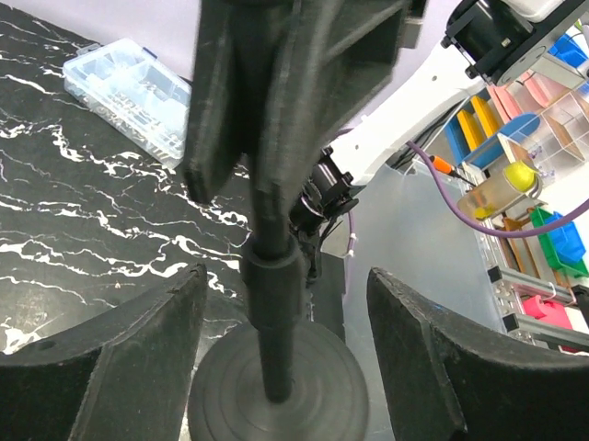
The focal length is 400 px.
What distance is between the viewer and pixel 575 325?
2.938ft

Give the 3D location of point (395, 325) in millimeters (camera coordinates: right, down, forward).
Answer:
(27, 29, 108)

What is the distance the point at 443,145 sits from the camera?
282.9 centimetres

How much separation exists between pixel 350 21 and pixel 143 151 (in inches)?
20.91

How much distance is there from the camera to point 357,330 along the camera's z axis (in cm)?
59.2

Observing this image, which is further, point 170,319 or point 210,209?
point 210,209

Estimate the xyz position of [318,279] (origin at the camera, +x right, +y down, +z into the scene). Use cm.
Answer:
(3.7, 9.1, 60.8)

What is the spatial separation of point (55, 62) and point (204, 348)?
478 mm

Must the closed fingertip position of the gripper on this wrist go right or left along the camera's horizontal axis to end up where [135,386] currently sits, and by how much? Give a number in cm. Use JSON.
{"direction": "left", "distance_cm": 3.0}

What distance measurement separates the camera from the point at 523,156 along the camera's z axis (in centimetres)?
249.0

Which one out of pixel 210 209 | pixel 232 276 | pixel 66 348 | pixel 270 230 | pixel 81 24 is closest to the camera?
pixel 66 348

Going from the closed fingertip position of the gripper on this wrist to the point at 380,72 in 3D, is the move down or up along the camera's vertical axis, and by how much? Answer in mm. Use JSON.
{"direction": "up", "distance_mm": 68}

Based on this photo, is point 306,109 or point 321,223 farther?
point 321,223

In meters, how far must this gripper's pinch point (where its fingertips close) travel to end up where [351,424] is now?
0.174

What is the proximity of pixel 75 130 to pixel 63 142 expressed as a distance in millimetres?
30

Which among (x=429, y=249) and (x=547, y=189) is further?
(x=547, y=189)

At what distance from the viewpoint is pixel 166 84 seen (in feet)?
2.074

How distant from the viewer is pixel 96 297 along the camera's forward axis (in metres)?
0.437

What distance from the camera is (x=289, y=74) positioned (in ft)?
0.273

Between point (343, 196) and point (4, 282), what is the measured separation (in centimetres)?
40.1

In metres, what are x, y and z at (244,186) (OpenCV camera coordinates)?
(-0.080, -0.055, 0.638)

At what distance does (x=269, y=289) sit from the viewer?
148 millimetres

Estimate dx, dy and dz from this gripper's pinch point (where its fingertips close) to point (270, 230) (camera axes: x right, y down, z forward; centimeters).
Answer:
(-0.5, -1.6, -1.5)

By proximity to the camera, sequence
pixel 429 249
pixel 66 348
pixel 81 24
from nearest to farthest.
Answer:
pixel 66 348 < pixel 81 24 < pixel 429 249

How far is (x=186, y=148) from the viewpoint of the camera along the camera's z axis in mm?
88

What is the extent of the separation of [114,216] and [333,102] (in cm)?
45.3

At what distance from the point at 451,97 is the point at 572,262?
2.030 m
